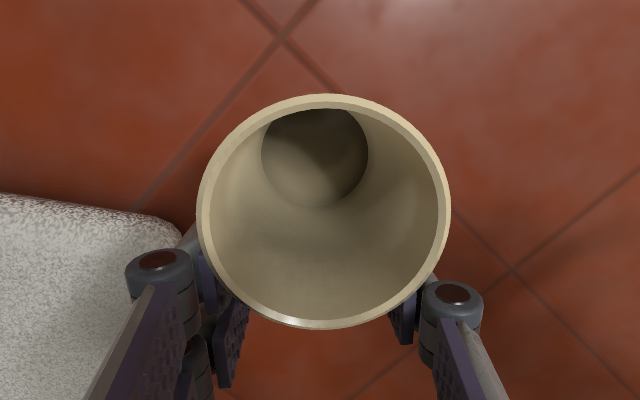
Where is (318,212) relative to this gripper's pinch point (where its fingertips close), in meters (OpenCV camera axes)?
(0.003, -0.018, 0.028)

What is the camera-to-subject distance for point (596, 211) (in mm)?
352

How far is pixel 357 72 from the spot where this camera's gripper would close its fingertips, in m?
0.211

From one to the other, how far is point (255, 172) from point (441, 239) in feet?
0.252

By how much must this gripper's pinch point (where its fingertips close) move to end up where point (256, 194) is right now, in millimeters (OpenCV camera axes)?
(-20, -25, 7)

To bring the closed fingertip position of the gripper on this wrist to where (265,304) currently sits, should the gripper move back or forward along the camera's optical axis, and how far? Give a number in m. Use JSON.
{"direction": "back", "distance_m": 0.033}

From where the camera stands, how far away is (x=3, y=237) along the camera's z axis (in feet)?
0.903

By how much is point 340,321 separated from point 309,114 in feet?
0.276

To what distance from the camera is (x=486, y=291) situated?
37.8 cm

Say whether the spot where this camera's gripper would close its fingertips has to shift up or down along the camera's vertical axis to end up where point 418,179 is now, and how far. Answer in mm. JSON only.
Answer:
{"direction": "up", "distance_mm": 28}

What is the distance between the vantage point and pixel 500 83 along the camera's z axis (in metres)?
0.307

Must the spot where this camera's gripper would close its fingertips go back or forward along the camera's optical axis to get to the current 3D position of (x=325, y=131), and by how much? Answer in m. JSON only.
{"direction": "forward", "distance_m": 0.023}

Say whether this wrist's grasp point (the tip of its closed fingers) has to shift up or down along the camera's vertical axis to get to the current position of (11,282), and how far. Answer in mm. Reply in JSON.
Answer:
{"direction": "down", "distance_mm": 39}

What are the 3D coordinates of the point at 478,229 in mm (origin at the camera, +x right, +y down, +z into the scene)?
(147, 27, 353)

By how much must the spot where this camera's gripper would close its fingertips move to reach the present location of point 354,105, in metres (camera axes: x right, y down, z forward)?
(0.011, -0.043, -0.051)

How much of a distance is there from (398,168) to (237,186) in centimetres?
5.0

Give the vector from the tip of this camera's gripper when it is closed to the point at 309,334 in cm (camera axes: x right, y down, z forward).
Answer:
(-0.7, 11.4, 25.7)

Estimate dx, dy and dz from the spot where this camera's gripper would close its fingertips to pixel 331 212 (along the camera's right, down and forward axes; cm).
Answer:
(0.8, -1.8, 2.6)

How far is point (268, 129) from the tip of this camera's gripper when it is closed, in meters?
0.058

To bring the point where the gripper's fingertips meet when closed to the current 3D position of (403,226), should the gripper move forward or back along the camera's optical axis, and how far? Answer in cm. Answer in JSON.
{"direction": "back", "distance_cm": 1.9}
